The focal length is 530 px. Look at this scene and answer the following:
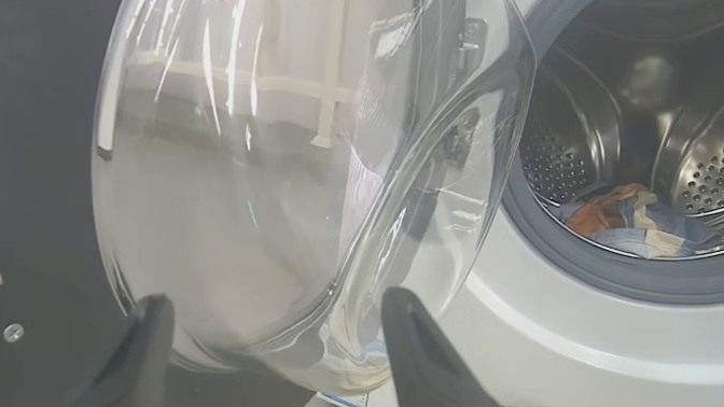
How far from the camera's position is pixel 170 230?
20.9 cm

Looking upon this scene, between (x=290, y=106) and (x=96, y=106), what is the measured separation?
7.9 centimetres

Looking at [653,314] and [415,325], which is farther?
[653,314]

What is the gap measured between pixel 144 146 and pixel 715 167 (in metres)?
0.844

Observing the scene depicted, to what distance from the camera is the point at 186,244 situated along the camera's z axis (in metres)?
0.215

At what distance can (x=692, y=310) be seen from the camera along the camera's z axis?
535 mm

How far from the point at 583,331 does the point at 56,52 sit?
558 millimetres

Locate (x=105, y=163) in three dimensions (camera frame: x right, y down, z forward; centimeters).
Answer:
(-9.4, -1.5, 18.5)

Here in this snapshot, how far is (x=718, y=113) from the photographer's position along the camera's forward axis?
0.784 metres

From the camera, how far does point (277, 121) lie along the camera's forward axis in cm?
22.3

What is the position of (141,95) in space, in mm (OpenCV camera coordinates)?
(-80, -40, 187)

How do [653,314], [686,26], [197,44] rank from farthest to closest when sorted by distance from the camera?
[686,26], [653,314], [197,44]

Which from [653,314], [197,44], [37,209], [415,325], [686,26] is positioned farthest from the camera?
[686,26]

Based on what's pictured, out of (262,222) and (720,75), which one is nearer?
(262,222)

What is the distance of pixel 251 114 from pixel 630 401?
0.532 meters

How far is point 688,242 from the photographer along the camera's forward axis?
609 mm

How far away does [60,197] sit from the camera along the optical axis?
0.172m

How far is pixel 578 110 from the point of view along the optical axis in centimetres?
84.6

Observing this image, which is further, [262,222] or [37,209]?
[262,222]

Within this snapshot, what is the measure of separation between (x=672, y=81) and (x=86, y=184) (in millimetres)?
821

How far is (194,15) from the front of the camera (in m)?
0.196

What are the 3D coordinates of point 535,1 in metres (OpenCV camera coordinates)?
(0.150, -0.175, 0.494)

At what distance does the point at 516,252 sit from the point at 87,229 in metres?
0.468
